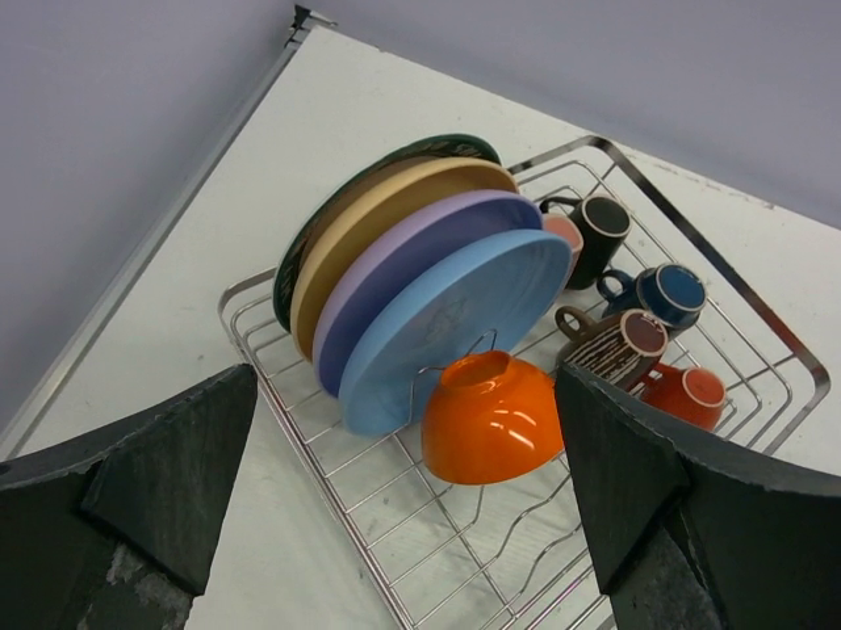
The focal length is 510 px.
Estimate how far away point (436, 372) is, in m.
0.39
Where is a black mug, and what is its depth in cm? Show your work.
Location: (602, 219)
Endpoints: (598, 275), (601, 195)
Apparent size = √((601 - 598)² + (275 - 195)²) = 80 px
Physical size ≈ 7.5 cm
Distance from the camera = focal length × physical size / apparent size = 510 × 7.5 / 80 = 47.8 cm
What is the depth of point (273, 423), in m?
0.41
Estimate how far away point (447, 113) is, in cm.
62.9
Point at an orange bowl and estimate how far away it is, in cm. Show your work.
Location: (492, 425)
Endpoints: (477, 354), (498, 480)
Apparent size = √((498 - 477)² + (480 - 354)²) = 128 px
Physical size ≈ 9.0 cm
Distance from the camera = focal length × physical size / apparent size = 510 × 9.0 / 128 = 35.9 cm
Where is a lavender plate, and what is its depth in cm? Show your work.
Location: (454, 222)
Endpoints: (313, 352), (509, 192)
Apparent size = √((509 - 313)² + (352 - 192)²) = 253 px
Physical size ≈ 15.4 cm
Distance from the camera = focal length × physical size / apparent size = 510 × 15.4 / 253 = 31.0 cm
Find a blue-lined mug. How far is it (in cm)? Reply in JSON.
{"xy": [670, 292], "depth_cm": 43.4}
